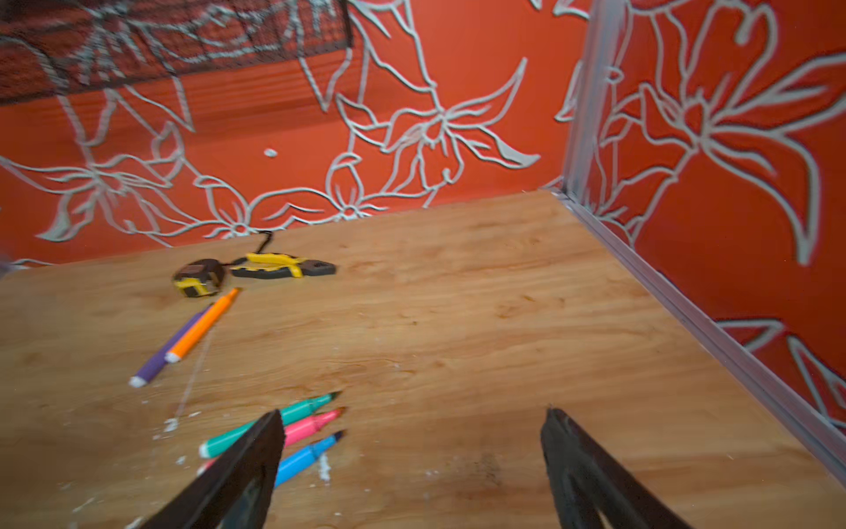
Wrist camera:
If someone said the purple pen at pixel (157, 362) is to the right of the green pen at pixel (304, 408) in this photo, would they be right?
No
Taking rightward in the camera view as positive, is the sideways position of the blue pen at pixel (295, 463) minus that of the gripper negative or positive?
Negative
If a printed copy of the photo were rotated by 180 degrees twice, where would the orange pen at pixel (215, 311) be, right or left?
Left
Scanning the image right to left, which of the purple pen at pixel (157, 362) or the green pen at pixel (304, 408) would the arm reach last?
The purple pen
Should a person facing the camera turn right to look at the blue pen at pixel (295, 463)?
Yes
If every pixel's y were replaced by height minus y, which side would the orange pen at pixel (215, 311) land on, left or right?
Left
